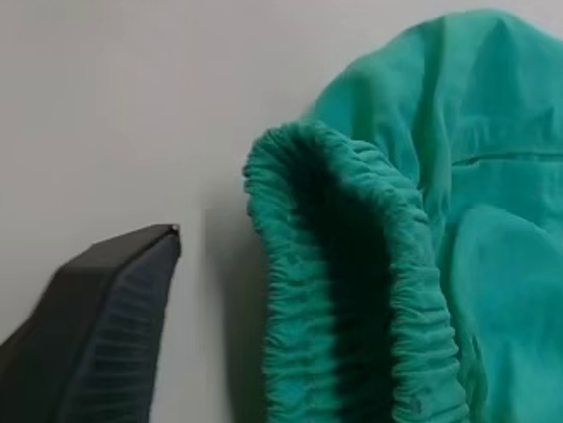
[request] What depth would a depth sensor at the camera report for the spot at pixel x=526, y=146? Report lengths in mm. Use a full sentence.
[reply] From where the picture was taken, the spot at pixel x=526, y=146 is about 175 mm away.
[request] What depth would a depth sensor at the camera report for the spot at pixel x=351, y=101? Report lengths in mm. Use a full sentence.
[reply] From where the picture was taken, the spot at pixel x=351, y=101 is about 129 mm away.
[request] What depth would a depth sensor at the camera report for the spot at pixel x=226, y=384? Report lengths in mm. Use a full sentence.
[reply] From where the picture was taken, the spot at pixel x=226, y=384 is about 106 mm away.
[request] What depth would a depth sensor at the camera report for the spot at pixel x=379, y=84? Report lengths in mm. Use a full sentence.
[reply] From where the picture was taken, the spot at pixel x=379, y=84 is about 132 mm away.
